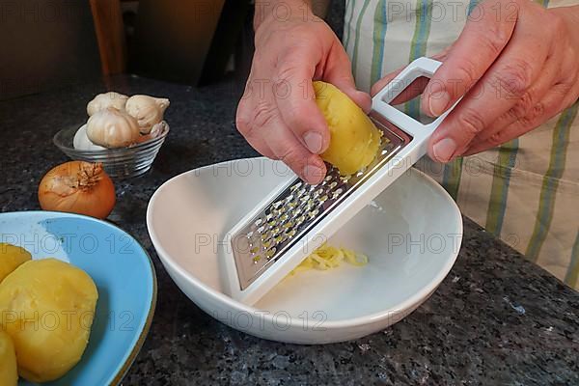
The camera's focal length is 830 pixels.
The picture puts the peeled potato at (346, 130) at a depth of 63cm.
The estimated width of the peeled potato at (346, 130) is 5cm.
Based on the photo, the length of the brown onion at (77, 189) is estimated at 7cm.
Of the glass bowl at (114, 156) and the white plastic grater at (321, 201), the more remote from the camera is the glass bowl.
The real-world distance between the grater white frame at (347, 204) and the white ceramic bowl at (309, 297) is approximately 9cm.
